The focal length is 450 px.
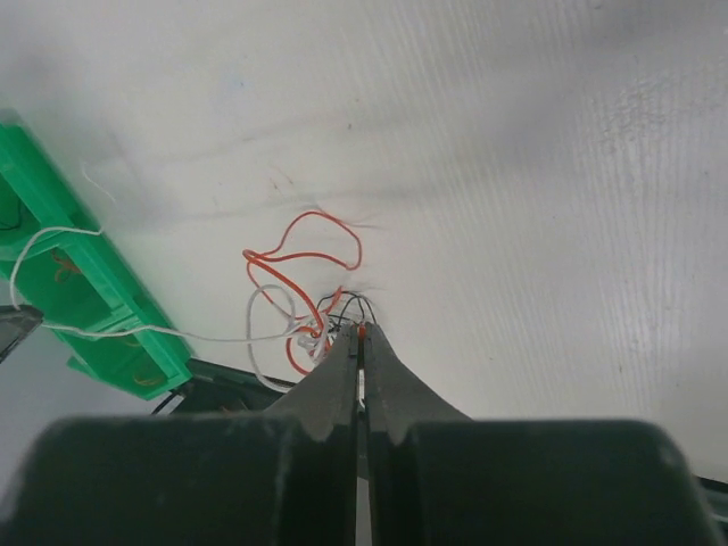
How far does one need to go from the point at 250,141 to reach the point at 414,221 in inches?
4.87

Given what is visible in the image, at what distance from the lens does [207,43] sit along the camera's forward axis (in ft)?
0.859

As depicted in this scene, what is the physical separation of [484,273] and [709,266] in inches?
4.18

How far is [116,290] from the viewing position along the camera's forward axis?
52.0cm

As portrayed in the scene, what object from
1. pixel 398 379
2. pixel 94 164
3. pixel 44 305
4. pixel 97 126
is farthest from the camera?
pixel 44 305

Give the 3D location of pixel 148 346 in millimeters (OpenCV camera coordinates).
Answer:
(-277, 86, 563)

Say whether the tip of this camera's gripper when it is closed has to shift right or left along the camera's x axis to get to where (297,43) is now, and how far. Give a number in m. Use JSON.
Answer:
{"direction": "left", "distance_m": 0.034}

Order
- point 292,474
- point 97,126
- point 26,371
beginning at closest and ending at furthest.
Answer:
1. point 292,474
2. point 97,126
3. point 26,371

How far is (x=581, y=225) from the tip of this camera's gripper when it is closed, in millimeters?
130

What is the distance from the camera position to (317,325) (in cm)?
38.4

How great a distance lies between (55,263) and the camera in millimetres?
609

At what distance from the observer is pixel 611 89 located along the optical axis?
17.2 cm

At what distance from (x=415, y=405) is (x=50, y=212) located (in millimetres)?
524

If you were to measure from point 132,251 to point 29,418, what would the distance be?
474mm

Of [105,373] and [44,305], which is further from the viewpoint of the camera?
[105,373]

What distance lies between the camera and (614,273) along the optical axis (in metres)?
0.219

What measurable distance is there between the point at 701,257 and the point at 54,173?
569 millimetres

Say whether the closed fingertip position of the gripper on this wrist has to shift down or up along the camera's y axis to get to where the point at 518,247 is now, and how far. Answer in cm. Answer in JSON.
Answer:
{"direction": "up", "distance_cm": 3.5}

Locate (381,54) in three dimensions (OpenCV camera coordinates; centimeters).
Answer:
(0.8, -10.8, 21.1)

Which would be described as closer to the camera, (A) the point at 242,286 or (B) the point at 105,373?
(A) the point at 242,286

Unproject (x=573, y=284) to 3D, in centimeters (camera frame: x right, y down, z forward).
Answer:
(11.1, 0.3, 23.5)

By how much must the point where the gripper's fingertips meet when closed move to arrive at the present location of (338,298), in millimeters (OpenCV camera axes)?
(-20, -2, 201)

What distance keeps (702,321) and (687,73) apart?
117 mm

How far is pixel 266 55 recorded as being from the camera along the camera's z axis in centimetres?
24.5

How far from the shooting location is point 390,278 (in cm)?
30.6

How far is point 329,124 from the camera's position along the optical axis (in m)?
0.253

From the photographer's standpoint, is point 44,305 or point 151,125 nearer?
point 151,125
